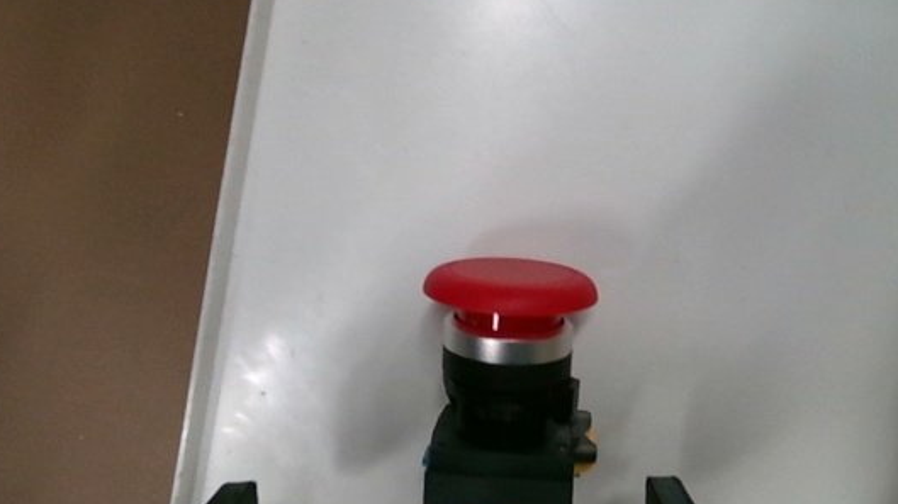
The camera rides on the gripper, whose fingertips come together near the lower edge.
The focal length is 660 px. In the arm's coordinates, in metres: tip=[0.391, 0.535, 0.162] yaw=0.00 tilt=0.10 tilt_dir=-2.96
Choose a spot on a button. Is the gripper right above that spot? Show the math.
Button: at (506, 403)
Where the gripper would land: (462, 461)
Error right in the picture ≈ 0.012 m
Error up in the picture ≈ 0.014 m
Picture right, in the arm's axes = (cos(yaw), sin(yaw)) = (cos(0.00), sin(0.00)) = (1.000, 0.000)
Picture up, in the arm's axes = (-sin(yaw), cos(yaw)) = (0.000, 1.000)
Move = error right × picture right + error up × picture up = 0.012 × (1.000, 0.000) + 0.014 × (0.000, 1.000) = (0.012, 0.014) m
New position = tip + move = (0.391, 0.535) + (0.012, 0.014) = (0.403, 0.549) m
Distance to move = √(0.012² + 0.014²) = 0.018 m
Lined up (within 0.02 m)? 0.018 < 0.02, so yes
